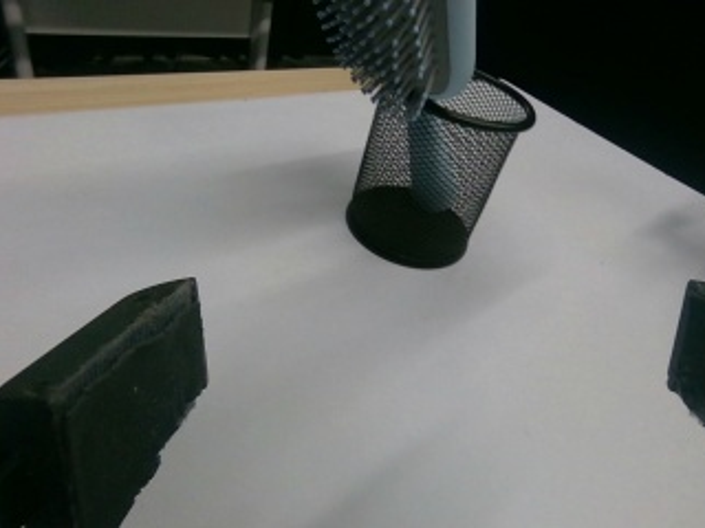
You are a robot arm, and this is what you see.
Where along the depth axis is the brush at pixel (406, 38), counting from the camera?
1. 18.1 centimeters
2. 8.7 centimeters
1

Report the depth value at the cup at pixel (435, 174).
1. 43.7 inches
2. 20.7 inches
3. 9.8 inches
3

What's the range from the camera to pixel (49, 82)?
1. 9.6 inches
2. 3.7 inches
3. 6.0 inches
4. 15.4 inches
4

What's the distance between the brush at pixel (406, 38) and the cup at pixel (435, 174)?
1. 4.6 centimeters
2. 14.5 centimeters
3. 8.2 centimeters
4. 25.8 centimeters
3

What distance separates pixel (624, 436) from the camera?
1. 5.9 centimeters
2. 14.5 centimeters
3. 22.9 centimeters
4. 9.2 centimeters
3

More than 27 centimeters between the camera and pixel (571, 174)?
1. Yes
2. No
1

